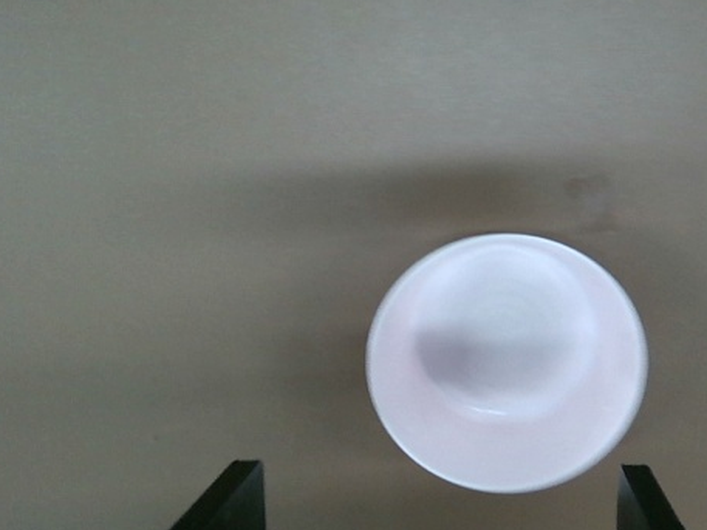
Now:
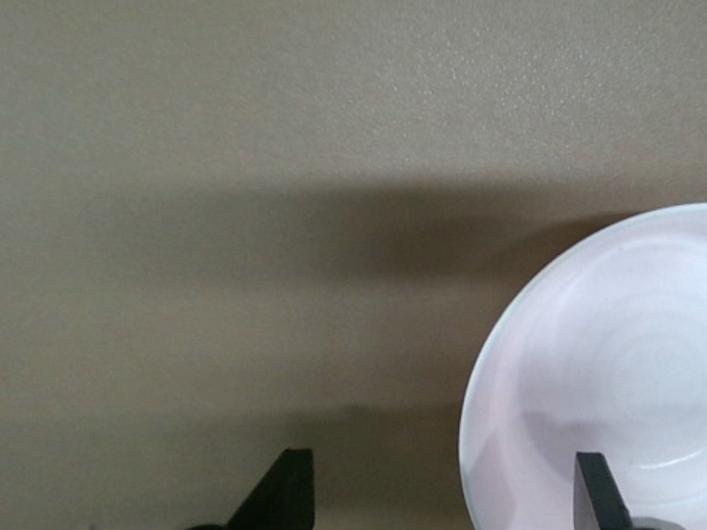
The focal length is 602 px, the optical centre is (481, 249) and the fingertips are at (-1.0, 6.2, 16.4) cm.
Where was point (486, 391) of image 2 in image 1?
[386, 331]
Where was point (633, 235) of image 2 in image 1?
[485, 243]
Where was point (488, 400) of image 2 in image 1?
[388, 336]
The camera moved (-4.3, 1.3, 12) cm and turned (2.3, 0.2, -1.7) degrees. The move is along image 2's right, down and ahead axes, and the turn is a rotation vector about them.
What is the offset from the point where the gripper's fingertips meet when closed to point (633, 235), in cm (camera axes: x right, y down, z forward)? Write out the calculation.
Match in image 1: (485, 243)
Lens distortion: small
Corrected for the turn = (485, 243) rotated by (-2.3, -0.2, 1.7) degrees = (483, 267)
Parallax in x = 483 − 633 = -150 px
Pixels from centre = 483 − 481 = 2 px
Depth = (focal length × move right − pixels from centre × move ahead) / parallax = (602 × (-4.3) − 2 × 12) / (-150) = (-2588.6 − 24) / (-150) = -2612.6 / (-150) = 17.4 cm
Right of the camera = (x − centre x) × depth / focal length = (633 − 481) × 17.4 / 602 = 4.4 cm
Down from the camera = (y − centre y) × depth / focal length = (235 − 249) × 17.4 / 602 = -0.4 cm
Offset = (right, down, depth) − fingertips = (4.4, -0.4, 17.4) − (-1.0, 6.2, 16.4) = (5.4, -6.6, 1.0) cm
If I closed now, would that point be between the fingertips? no
